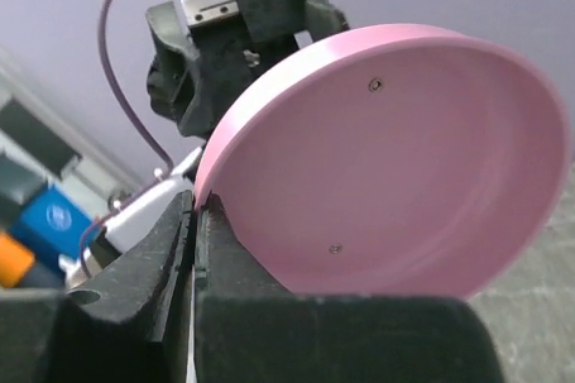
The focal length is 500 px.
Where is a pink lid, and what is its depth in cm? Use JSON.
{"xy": [396, 161], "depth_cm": 16.2}
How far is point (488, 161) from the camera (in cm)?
16.0
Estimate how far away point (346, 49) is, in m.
0.118
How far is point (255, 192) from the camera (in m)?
0.159
